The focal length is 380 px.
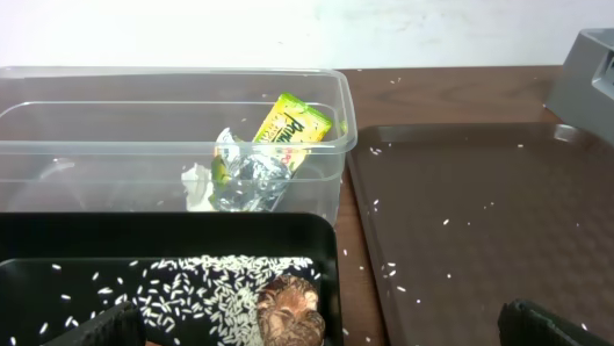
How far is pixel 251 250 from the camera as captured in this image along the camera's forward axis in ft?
0.972

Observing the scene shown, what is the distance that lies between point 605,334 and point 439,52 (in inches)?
18.61

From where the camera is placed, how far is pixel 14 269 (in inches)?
11.42

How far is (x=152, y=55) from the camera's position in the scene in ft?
1.879

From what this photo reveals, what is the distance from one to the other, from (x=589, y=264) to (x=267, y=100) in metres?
0.310

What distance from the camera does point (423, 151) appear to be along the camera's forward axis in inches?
16.36

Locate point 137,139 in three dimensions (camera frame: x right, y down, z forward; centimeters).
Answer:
(-17.3, -3.3, 39.3)

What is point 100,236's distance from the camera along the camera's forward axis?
29.1 cm

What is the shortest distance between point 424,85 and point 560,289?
1.194 ft

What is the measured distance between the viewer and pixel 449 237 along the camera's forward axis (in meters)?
0.312

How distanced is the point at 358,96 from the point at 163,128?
0.876 ft

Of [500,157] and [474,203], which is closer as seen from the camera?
[474,203]

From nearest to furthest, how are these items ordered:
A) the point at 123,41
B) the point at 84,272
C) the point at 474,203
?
the point at 84,272 < the point at 474,203 < the point at 123,41

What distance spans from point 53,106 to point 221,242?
0.737ft

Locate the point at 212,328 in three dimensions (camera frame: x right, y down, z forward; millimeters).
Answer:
(-62, 103, 250)

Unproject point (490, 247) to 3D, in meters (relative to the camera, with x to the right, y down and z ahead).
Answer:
(0.152, 0.062, 0.302)

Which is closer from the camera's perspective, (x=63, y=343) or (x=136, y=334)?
(x=63, y=343)

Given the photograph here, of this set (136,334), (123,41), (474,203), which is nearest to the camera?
(136,334)

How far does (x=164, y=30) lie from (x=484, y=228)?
49.5 cm

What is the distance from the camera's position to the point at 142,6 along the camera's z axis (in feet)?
1.749

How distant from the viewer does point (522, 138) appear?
43.7 cm

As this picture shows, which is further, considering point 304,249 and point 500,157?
point 500,157

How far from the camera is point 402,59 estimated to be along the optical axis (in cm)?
60.6
